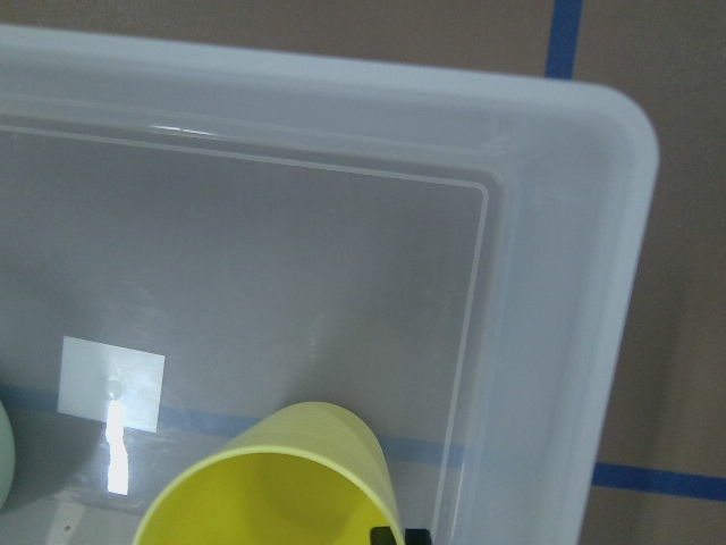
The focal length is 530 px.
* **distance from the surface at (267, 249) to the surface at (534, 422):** 5 in
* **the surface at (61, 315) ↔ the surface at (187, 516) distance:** 4 in
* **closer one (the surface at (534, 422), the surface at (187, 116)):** the surface at (534, 422)
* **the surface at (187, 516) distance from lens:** 6 in
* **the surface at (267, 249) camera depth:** 8 in
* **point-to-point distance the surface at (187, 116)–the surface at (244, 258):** 2 in
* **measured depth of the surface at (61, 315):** 9 in
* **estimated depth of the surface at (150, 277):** 8 in
